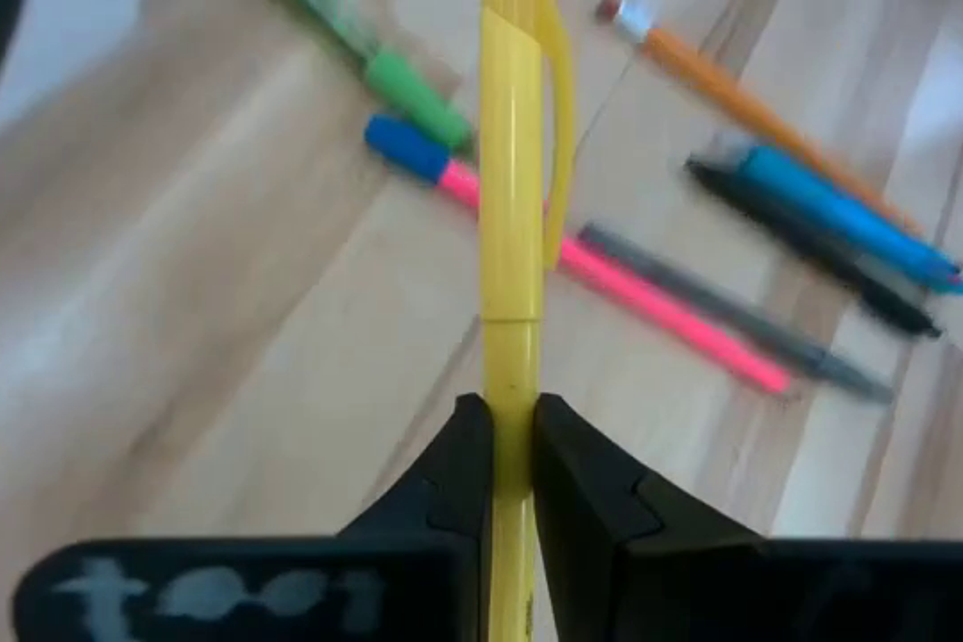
Q1. Would a student be correct in claiming the camera is closer to the yellow pen at (x=523, y=32) than to the pink highlighter at (x=393, y=136)?
a. yes b. no
A1. a.

Q2. Which fits the blank to make this true, closer to or farther from: 'the yellow pen at (x=523, y=32) is ___ the camera than the pink highlighter at (x=393, y=136)'?
a. closer to b. farther from
A2. a.

